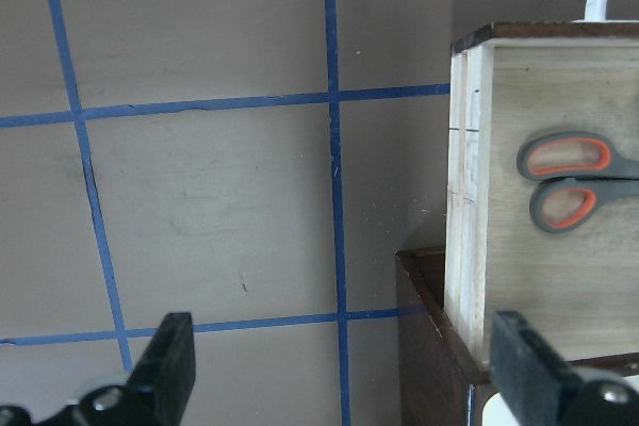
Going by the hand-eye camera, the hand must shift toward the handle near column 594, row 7 up.
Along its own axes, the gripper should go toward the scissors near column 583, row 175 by 19.5 centimeters right and 0.8 centimeters up.
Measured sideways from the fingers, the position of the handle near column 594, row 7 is 17.3 centimeters right.
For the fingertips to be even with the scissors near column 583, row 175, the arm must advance 23.3 centimeters.
